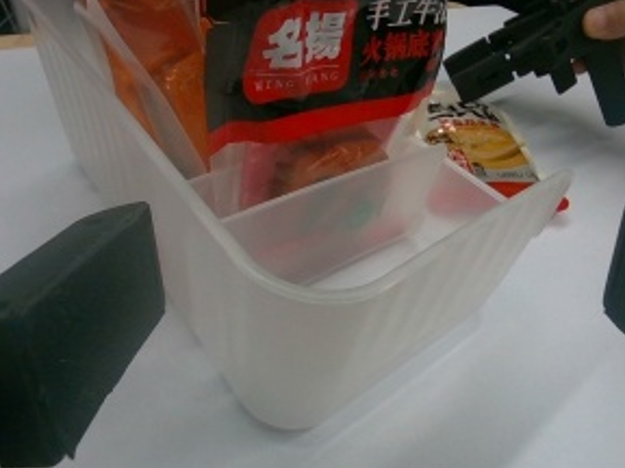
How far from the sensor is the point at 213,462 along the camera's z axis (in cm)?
16.4

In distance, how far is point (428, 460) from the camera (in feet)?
0.558

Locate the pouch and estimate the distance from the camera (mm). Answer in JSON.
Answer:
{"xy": [480, 141], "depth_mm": 320}

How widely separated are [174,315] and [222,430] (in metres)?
0.056

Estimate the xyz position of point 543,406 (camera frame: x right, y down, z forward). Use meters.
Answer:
(0.098, 0.073, 0.191)

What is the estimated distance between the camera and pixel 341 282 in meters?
0.231

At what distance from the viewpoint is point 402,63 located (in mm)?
174

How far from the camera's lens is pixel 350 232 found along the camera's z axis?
8.62 inches

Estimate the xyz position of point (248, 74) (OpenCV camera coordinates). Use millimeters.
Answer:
(-19, -48, 144)

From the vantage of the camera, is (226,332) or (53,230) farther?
(53,230)

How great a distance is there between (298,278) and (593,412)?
0.141 metres

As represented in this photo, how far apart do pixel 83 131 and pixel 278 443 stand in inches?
6.23

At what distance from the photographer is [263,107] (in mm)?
154

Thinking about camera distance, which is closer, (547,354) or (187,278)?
(187,278)

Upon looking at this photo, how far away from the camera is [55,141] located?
0.292 metres

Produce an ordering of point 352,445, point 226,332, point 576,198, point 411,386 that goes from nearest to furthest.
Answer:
point 226,332 < point 352,445 < point 411,386 < point 576,198

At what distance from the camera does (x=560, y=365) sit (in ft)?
0.680

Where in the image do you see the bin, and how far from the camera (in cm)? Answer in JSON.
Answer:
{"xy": [326, 341], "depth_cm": 12.2}

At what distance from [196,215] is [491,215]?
0.269 ft
